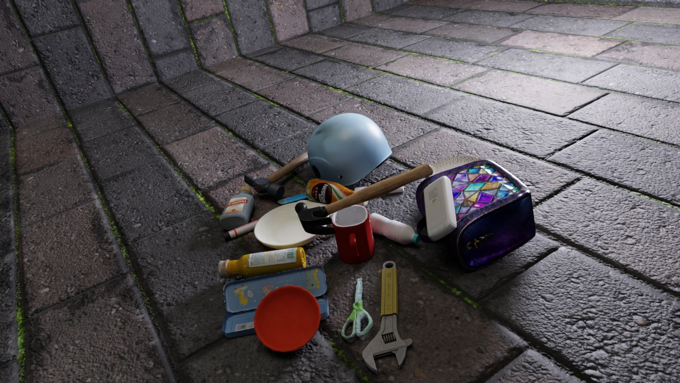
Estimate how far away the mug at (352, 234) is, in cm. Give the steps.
Opposite edges: (347, 207), (360, 263)
Actual span across the view: about 12.3 cm
Span in the image = sqrt((360 - 347)^2 + (263 - 207)^2) = 57 px
Focal length: about 490 px
Distance from the camera = focal length * actual span / span in the image = 490 * 12.3 / 57 = 105.7 cm
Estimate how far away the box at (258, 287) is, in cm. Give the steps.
Opposite edges: (223, 321), (328, 301)
Actual span across the view: about 21.1 cm
Span in the image = sqrt((328 - 223)^2 + (321 - 301)^2) = 107 px
Distance from the camera = focal length * actual span / span in the image = 490 * 21.1 / 107 = 96.6 cm
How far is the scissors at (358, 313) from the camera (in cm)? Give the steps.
Opposite edges: (361, 279), (343, 339)
Actual span across the view: about 11.7 cm
Span in the image = sqrt((361 - 343)^2 + (339 - 279)^2) = 63 px
Distance from the camera = focal length * actual span / span in the image = 490 * 11.7 / 63 = 91.0 cm
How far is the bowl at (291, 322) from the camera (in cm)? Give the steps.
Opposite edges: (253, 318), (320, 318)
Actual span across the view: about 12.2 cm
Span in the image = 320 - 253 = 67 px
Distance from the camera = focal length * actual span / span in the image = 490 * 12.2 / 67 = 89.2 cm
